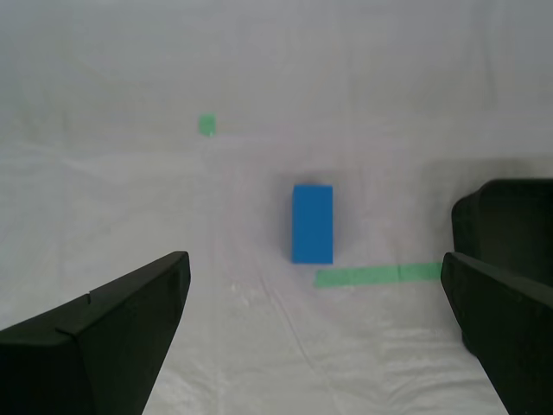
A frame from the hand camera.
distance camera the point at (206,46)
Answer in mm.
about 407 millimeters

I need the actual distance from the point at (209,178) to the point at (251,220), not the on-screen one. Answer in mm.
about 67 millimeters

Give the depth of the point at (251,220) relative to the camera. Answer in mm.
about 372 millimeters

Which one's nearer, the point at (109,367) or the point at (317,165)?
the point at (109,367)

